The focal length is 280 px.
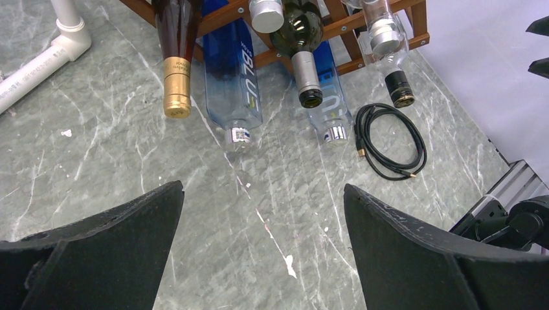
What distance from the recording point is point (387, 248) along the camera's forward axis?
9.1 centimetres

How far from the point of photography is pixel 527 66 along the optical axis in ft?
1.982

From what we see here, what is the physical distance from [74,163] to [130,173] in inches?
2.76

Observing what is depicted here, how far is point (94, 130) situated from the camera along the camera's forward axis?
1.279 feet

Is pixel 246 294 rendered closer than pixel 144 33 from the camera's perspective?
Yes

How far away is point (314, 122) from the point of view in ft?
1.420

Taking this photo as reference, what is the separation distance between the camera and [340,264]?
429 millimetres

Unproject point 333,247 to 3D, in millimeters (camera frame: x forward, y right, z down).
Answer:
(436, 93, 142)

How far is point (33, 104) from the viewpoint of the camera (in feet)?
1.235

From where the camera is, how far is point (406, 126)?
0.594m

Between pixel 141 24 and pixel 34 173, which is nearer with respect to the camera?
pixel 34 173

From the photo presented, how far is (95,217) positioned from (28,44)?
1.548 feet

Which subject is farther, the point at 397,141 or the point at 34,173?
the point at 397,141

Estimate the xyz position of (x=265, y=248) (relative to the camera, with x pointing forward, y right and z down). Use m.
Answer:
(0.402, -0.012, 0.133)

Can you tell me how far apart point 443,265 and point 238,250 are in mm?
356

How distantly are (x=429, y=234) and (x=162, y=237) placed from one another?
0.345ft

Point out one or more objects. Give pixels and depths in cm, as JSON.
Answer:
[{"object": "rack", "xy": [421, 22], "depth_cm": 42.5}, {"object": "dark green wine bottle", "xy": [300, 33], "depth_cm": 35.5}]

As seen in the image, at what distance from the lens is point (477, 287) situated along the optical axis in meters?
0.053
